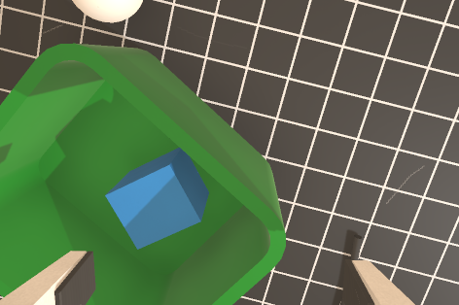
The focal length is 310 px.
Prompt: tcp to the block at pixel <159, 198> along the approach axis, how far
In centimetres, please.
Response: around 5.5 cm

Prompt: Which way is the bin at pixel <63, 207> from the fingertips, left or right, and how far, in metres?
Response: left: 0.117 m

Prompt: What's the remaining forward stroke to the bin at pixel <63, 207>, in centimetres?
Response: around 8.8 cm

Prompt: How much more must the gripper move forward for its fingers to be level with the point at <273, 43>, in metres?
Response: around 0.095 m

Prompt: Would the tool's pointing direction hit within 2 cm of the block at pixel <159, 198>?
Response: no

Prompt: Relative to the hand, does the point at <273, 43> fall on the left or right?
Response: right

